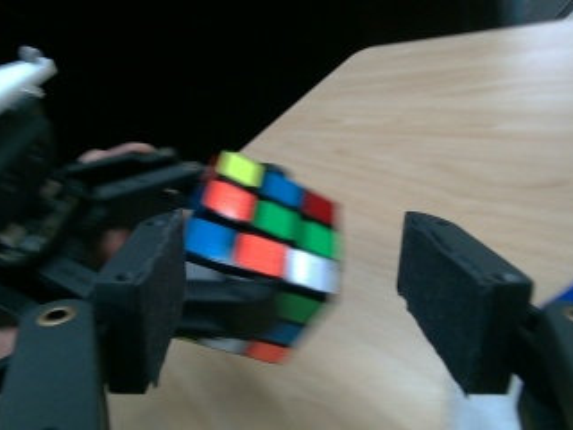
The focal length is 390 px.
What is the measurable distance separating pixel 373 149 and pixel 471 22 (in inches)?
44.16

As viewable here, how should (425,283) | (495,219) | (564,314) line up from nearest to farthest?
(564,314) → (425,283) → (495,219)

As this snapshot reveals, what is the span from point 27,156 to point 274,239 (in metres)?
0.096

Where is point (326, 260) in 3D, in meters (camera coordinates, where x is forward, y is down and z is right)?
(0.143, 0.017, 0.014)

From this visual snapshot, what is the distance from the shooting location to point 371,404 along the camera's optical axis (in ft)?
0.711

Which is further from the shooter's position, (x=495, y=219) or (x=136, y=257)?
(x=495, y=219)

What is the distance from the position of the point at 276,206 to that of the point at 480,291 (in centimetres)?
8.6

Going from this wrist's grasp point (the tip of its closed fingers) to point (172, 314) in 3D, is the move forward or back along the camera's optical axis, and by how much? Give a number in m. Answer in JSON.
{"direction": "back", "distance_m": 0.028}

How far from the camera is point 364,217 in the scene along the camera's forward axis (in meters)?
0.333

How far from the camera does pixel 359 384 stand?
0.228 m

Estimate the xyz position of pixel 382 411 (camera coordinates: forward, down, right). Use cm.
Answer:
(21.1, 10.5, 5.1)

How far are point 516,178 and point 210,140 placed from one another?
3.238ft

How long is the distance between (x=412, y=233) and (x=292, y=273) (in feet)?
0.158

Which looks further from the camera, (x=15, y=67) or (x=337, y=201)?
(x=337, y=201)

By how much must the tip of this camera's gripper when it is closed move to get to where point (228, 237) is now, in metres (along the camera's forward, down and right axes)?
(0.017, 0.001, -0.021)

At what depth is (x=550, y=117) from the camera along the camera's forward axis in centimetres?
32.7

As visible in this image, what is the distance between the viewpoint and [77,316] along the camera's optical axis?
6.1 cm

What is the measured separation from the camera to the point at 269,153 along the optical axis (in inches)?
19.90

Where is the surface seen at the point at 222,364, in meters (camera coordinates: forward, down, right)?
(0.280, 0.109, -0.046)

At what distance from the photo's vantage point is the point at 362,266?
294 mm

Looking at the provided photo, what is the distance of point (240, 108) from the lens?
1.217 meters

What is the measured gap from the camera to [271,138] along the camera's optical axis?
0.533m

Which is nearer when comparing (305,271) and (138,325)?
(138,325)

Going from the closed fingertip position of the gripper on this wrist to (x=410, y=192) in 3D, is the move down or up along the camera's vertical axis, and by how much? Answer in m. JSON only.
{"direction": "up", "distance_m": 0.025}

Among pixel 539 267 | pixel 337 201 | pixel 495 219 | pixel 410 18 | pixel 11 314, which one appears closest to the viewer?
pixel 11 314

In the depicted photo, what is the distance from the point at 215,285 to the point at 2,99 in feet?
0.311

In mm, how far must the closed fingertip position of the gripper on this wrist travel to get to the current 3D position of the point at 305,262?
27
